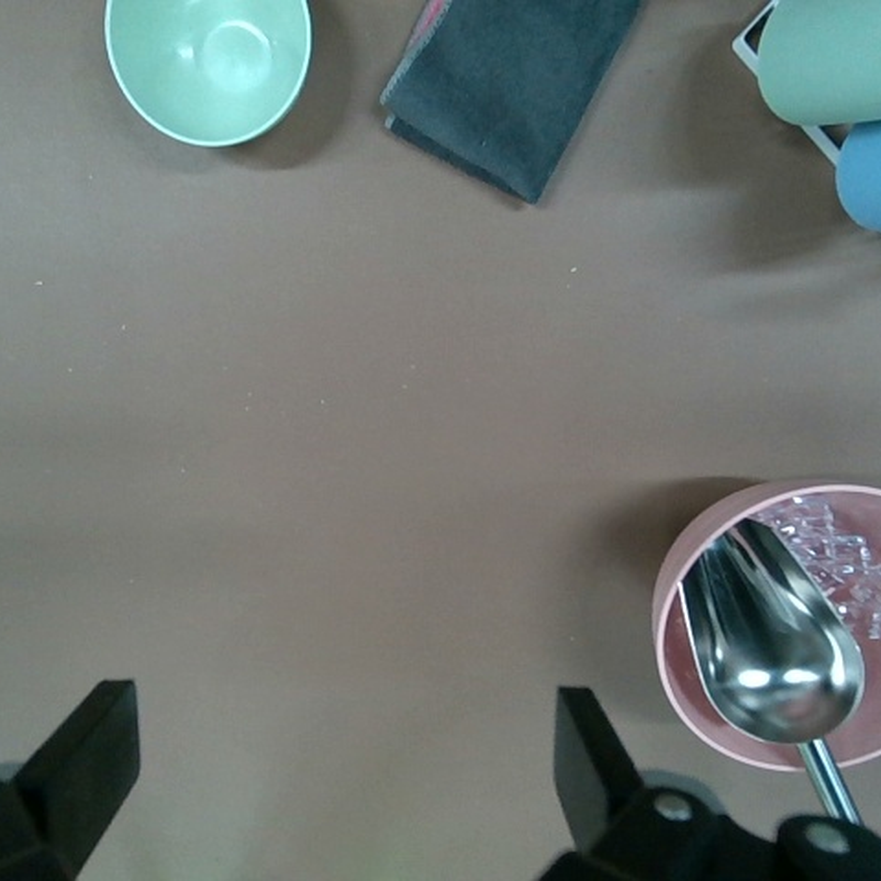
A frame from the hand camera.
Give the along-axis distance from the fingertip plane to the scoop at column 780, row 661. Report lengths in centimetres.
Approximately 27.1 cm
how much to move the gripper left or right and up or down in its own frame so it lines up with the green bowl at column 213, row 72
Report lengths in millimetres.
104 mm left; 261 mm up
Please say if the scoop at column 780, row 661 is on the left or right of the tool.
Right
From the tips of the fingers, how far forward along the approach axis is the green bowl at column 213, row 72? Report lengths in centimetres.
Approximately 31.7 cm
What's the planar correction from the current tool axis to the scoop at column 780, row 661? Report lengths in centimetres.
25.6 cm right; 11.2 cm down
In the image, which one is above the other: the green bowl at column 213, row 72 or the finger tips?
The green bowl at column 213, row 72
